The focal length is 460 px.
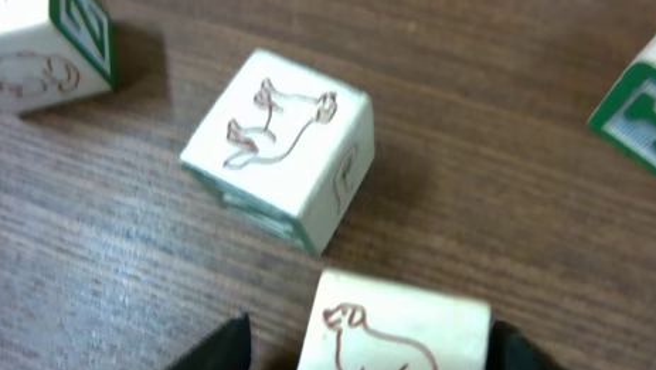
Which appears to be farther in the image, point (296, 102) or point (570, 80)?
point (570, 80)

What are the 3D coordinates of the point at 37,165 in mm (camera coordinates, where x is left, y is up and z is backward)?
(81, 6, -136)

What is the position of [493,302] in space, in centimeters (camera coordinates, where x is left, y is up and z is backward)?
(-4.0, -2.8, -10.7)

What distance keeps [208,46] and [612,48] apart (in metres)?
0.12

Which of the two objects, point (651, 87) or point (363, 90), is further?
point (363, 90)

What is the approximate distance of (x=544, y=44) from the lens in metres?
0.13

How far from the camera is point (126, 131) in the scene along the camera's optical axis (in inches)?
5.40

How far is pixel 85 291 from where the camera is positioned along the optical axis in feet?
0.40

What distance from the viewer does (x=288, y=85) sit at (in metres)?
0.10

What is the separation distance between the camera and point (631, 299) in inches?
4.10

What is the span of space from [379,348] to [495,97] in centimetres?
8.3

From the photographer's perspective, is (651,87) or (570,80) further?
(570,80)

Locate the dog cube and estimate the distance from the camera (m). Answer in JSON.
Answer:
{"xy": [388, 353], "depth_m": 0.078}

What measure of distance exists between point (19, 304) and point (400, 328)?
98 millimetres

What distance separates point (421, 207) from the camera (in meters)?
0.12

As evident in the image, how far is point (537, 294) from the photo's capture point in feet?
0.35

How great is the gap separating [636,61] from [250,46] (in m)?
0.11

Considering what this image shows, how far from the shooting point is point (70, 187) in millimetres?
132
